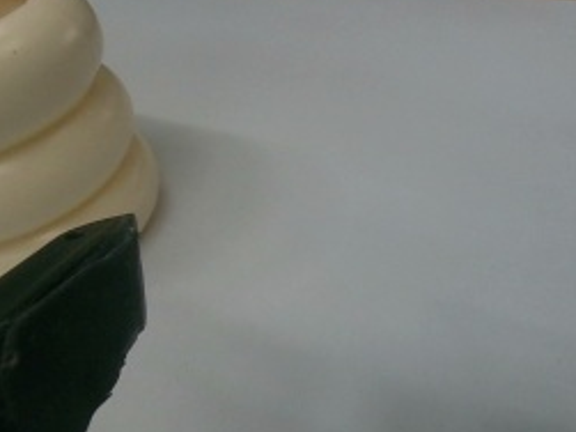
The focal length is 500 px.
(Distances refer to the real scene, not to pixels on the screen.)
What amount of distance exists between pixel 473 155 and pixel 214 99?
0.152m

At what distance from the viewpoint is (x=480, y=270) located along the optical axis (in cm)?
18.3

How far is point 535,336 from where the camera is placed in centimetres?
16.1

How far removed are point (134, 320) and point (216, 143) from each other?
0.188 metres

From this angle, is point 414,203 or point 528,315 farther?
point 414,203

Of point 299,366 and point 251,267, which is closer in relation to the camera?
point 299,366

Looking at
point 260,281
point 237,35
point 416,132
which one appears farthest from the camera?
point 237,35

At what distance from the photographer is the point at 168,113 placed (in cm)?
29.3

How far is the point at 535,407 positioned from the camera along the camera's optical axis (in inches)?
5.72

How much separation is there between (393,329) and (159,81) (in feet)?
0.744

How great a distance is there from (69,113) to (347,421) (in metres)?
0.136

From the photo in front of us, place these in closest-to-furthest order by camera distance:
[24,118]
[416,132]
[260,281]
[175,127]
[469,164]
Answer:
[24,118], [260,281], [469,164], [416,132], [175,127]

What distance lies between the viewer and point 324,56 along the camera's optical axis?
0.316 m

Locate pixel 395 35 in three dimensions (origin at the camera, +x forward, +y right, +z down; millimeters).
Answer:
(324, 72, -120)

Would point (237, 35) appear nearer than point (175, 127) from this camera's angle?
No

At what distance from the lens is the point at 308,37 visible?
338mm

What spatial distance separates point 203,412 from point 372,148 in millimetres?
144

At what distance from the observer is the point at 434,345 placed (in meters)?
0.165

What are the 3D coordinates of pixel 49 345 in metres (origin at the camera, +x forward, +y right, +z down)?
(0.065, -0.030, 0.016)

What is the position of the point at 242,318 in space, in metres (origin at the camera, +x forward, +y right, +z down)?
(0.186, -0.016, 0.037)

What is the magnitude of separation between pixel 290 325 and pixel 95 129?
3.87 inches

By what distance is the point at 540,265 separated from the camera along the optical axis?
0.592 feet

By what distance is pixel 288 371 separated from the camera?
0.549ft
